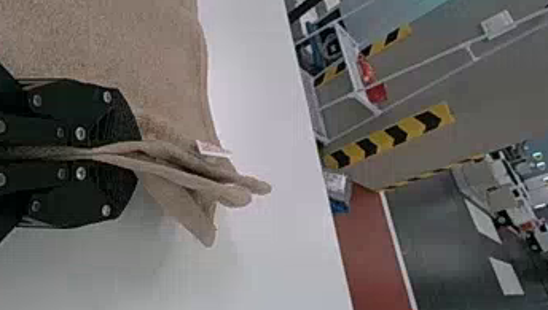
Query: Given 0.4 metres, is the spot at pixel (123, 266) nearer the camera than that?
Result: yes
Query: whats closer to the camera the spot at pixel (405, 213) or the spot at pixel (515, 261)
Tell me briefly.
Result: I'd say the spot at pixel (405, 213).
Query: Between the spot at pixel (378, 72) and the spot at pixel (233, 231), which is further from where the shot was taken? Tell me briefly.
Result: The spot at pixel (378, 72) is further away.
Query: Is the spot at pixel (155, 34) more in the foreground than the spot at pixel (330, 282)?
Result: yes
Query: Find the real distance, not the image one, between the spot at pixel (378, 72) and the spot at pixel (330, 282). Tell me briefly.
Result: approx 2.070 metres
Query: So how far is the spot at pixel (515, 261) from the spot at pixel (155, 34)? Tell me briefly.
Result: Just about 9.065 metres.
